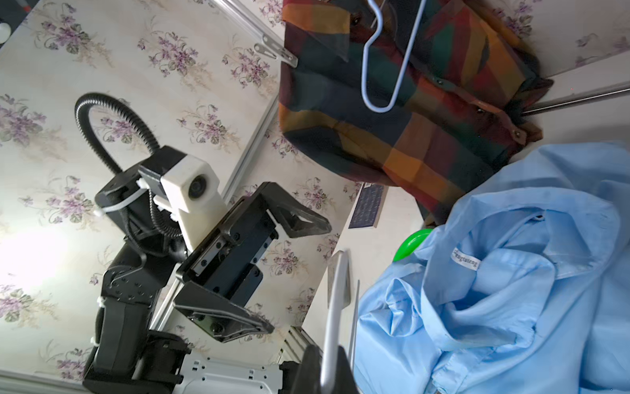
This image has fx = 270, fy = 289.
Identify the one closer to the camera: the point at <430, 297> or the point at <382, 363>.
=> The point at <430, 297>
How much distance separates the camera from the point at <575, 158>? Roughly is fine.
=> 0.31 m
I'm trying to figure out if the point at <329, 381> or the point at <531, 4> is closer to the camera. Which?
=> The point at <329, 381>
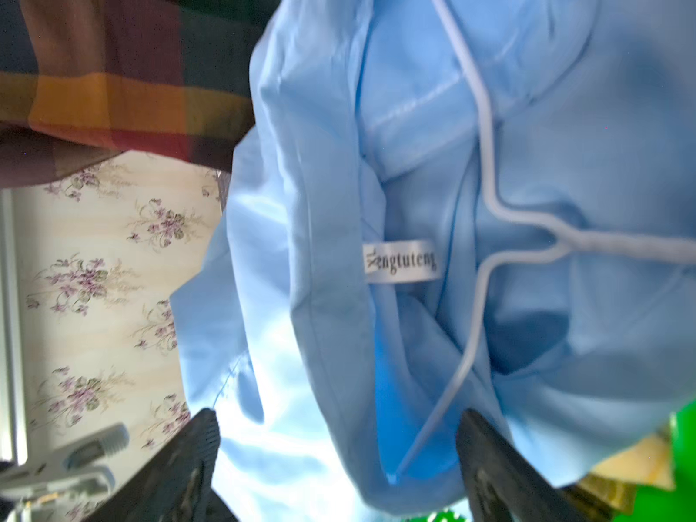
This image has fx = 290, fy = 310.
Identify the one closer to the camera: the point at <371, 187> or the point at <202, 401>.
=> The point at <371, 187>
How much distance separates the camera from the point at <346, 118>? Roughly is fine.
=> 0.12 m
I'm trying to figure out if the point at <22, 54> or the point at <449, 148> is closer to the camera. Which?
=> The point at <449, 148>
